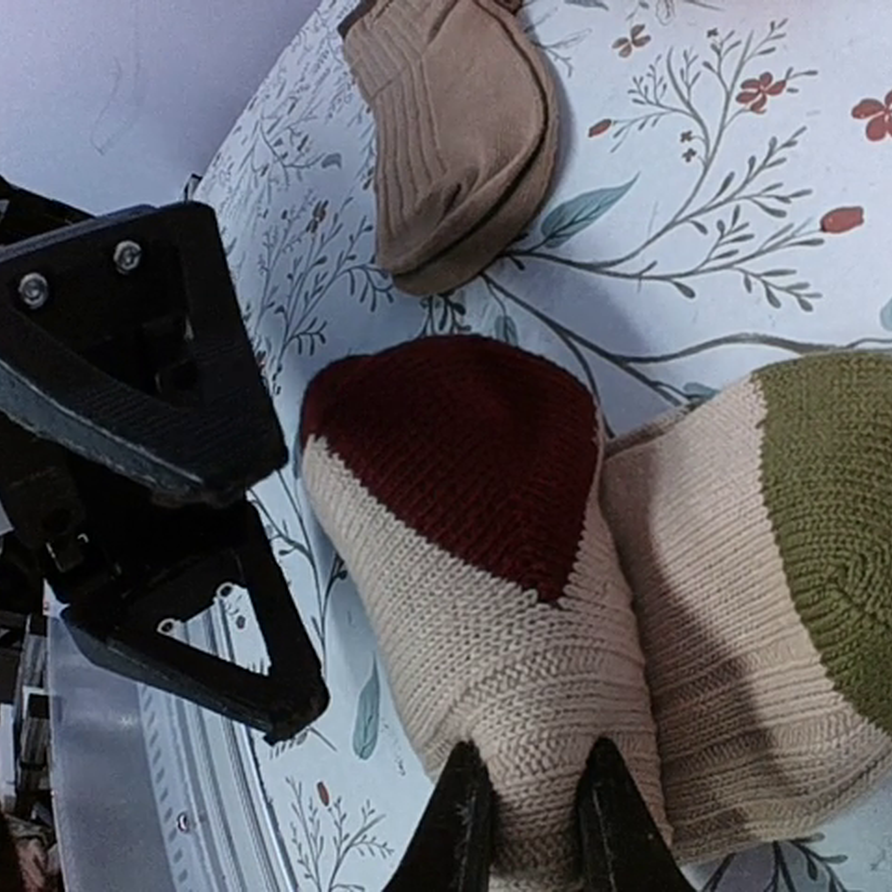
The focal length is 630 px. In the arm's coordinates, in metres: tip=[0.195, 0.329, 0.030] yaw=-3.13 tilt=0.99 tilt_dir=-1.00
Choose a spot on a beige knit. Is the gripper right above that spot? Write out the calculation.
Beige knit: pixel (762, 747)
Where the gripper would land: (536, 765)
Error right in the picture ≈ 0.033 m
Error up in the picture ≈ 0.002 m
Picture right, in the arm's axes = (cos(yaw), sin(yaw)) = (cos(-3.13), sin(-3.13)) = (-1.000, -0.012)
Picture up, in the arm's axes = (-sin(yaw), cos(yaw)) = (0.012, -1.000)
Move = error right × picture right + error up × picture up = 0.033 × (-1.000, -0.012) + 0.002 × (0.012, -1.000) = (-0.033, -0.002) m
Target = tip + move = (0.195, 0.329) + (-0.033, -0.002) = (0.162, 0.327) m
Distance to move = √((-0.033)² + (-0.002)²) = 0.033 m
Lined up (within 0.02 m)? 0.033 ≥ 0.02, so no
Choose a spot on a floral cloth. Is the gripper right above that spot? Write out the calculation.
Floral cloth: pixel (796, 177)
Where the gripper would land: (536, 765)
Error right in the picture ≈ 0.053 m
Error up in the picture ≈ 0.111 m
Picture right, in the arm's axes = (cos(yaw), sin(yaw)) = (cos(-3.13), sin(-3.13)) = (-1.000, -0.012)
Picture up, in the arm's axes = (-sin(yaw), cos(yaw)) = (0.012, -1.000)
Move = error right × picture right + error up × picture up = 0.053 × (-1.000, -0.012) + 0.111 × (0.012, -1.000) = (-0.052, -0.112) m
Target = tip + move = (0.195, 0.329) + (-0.052, -0.112) = (0.143, 0.217) m
Distance to move = √((-0.052)² + (-0.112)²) = 0.123 m
Lined up (within 0.02 m)? 0.123 ≥ 0.02, so no
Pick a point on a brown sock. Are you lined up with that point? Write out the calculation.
Brown sock: pixel (448, 73)
Where the gripper would land: (536, 765)
Error right in the picture ≈ -0.056 m
Error up in the picture ≈ 0.235 m
Picture right, in the arm's axes = (cos(yaw), sin(yaw)) = (cos(-3.13), sin(-3.13)) = (-1.000, -0.012)
Picture up, in the arm's axes = (-sin(yaw), cos(yaw)) = (0.012, -1.000)
Move = error right × picture right + error up × picture up = -0.056 × (-1.000, -0.012) + 0.235 × (0.012, -1.000) = (0.059, -0.234) m
Target = tip + move = (0.195, 0.329) + (0.059, -0.234) = (0.254, 0.095) m
Distance to move = √(0.059² + (-0.234)²) = 0.241 m
Lined up (within 0.02 m)? 0.241 ≥ 0.02, so no
